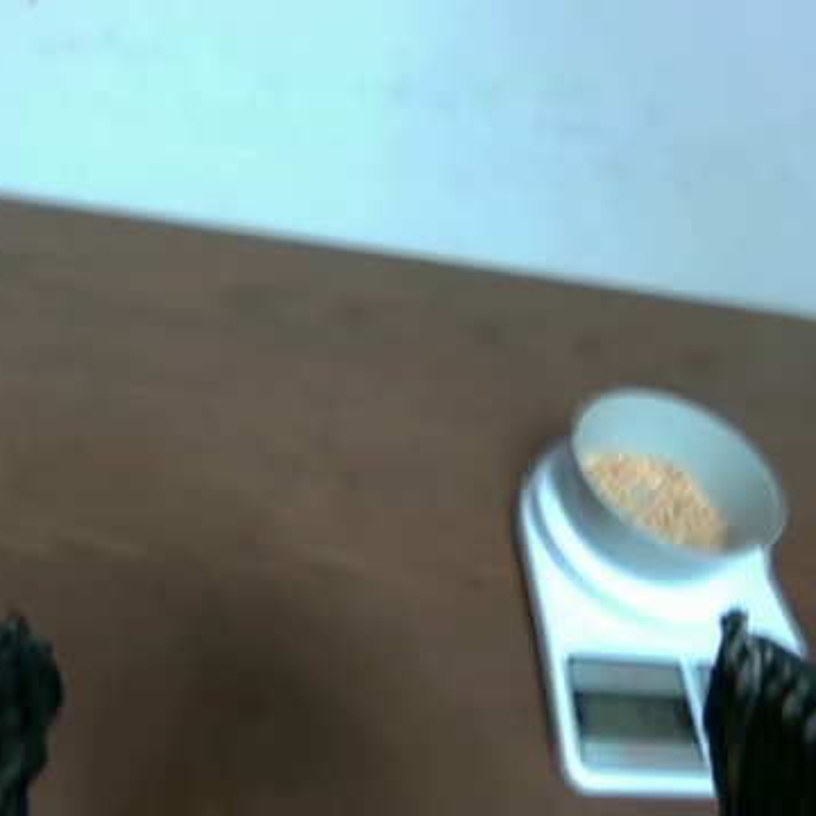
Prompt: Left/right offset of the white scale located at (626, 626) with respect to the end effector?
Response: 12.8 cm to the right

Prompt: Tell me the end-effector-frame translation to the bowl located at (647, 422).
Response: 15.9 cm to the right; 13.5 cm down; 33.1 cm forward

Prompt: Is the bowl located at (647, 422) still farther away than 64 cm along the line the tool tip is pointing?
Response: no

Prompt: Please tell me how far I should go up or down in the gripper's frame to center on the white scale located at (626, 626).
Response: 20.7 cm down

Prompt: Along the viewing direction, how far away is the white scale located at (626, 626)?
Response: 39.4 cm

